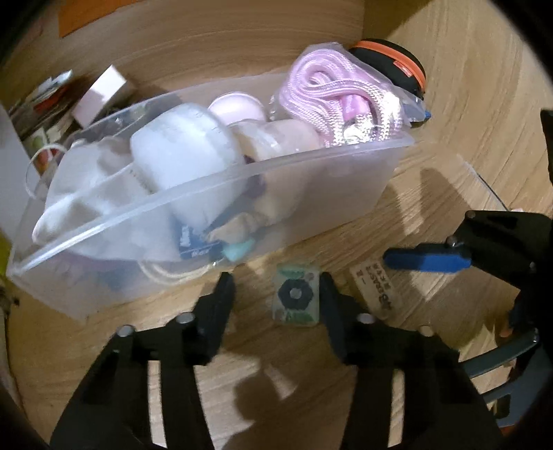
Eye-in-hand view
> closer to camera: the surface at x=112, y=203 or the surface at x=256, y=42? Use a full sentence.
Between the surface at x=112, y=203 and the surface at x=256, y=42, the one more in the foreground is the surface at x=112, y=203.
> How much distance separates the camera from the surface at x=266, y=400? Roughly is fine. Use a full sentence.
From where the picture was taken, the surface at x=266, y=400 is about 84 millimeters away.
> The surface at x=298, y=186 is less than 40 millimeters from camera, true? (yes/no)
No.
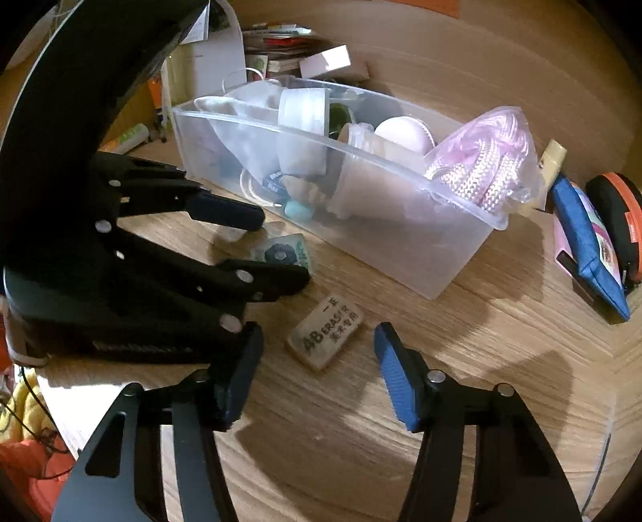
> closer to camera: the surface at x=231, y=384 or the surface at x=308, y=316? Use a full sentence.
Between the surface at x=231, y=384 and the surface at x=308, y=316, the one more in the foreground is the surface at x=231, y=384.
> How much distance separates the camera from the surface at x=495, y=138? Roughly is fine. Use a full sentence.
From where the picture was taken, the surface at x=495, y=138 is about 90 millimeters away.
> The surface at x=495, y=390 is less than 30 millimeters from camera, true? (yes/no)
No.
